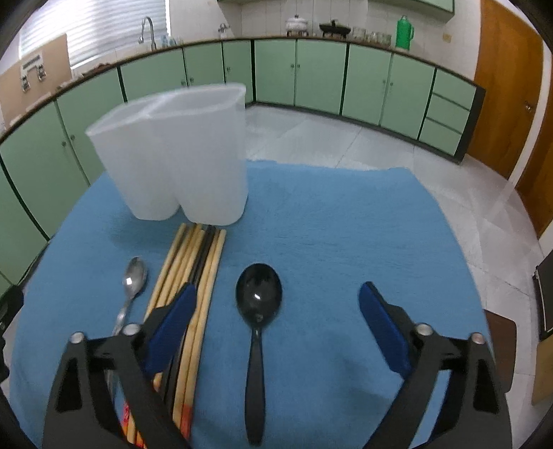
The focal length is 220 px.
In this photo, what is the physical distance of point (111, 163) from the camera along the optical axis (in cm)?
15.3

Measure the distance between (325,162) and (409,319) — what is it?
126.3cm

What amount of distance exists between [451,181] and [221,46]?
2.103 m

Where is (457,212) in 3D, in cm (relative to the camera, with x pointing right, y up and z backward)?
(106.8, 7.2, -95.4)

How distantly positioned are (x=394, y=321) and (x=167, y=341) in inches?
3.61

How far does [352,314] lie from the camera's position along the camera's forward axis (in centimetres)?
14.1

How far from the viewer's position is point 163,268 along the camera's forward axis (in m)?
0.163

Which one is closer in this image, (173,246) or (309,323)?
(309,323)

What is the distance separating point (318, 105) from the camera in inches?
70.48

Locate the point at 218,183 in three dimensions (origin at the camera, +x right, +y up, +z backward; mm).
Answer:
(-46, 33, -168)

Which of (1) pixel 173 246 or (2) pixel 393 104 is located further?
(2) pixel 393 104

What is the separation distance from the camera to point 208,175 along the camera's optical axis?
161mm

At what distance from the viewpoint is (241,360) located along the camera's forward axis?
0.121m

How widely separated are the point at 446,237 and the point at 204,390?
0.877ft

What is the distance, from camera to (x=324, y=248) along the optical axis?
0.599 feet

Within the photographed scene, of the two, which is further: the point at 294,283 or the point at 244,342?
the point at 294,283

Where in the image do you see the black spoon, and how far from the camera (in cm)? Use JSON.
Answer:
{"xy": [258, 314], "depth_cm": 13.2}

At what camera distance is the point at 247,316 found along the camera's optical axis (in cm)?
13.3

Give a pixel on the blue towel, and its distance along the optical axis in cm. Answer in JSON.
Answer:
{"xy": [347, 225], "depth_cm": 20.1}
